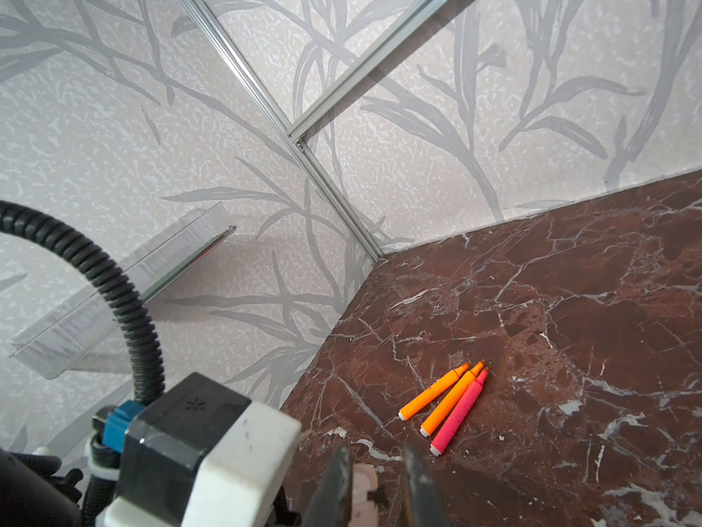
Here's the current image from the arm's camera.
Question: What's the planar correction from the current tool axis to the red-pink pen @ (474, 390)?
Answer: right: 0.134 m and down: 0.219 m

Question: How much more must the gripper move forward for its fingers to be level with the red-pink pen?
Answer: around 0.241 m

